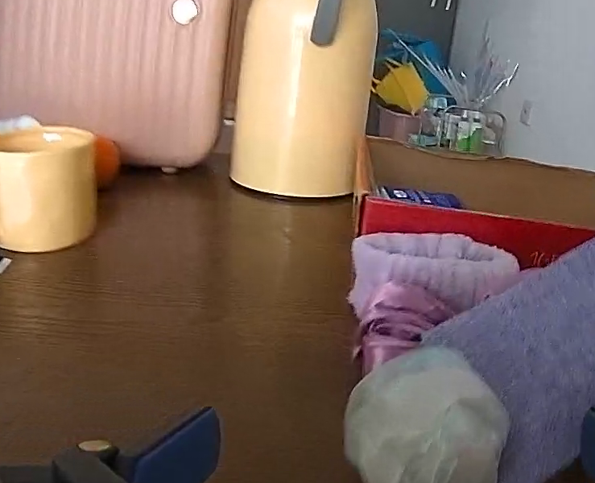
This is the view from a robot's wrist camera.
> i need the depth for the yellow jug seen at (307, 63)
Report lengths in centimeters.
55.7cm
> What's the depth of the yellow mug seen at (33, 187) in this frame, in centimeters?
41.2cm
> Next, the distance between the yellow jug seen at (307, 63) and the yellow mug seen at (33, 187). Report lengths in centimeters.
28.0cm
